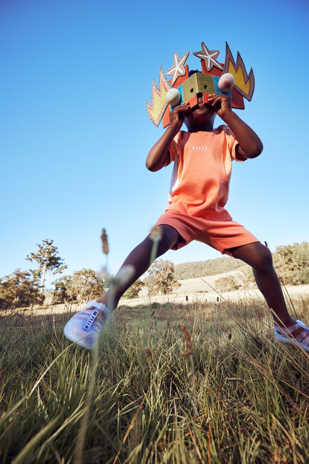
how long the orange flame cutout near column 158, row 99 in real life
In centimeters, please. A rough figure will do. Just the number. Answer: 30
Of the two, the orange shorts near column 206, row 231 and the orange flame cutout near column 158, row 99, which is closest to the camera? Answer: orange shorts
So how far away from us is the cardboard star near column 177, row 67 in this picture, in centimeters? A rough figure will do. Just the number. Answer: 137
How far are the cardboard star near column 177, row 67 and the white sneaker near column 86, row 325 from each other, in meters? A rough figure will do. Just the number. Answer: 1.22
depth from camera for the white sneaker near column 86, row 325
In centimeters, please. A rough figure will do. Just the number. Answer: 89
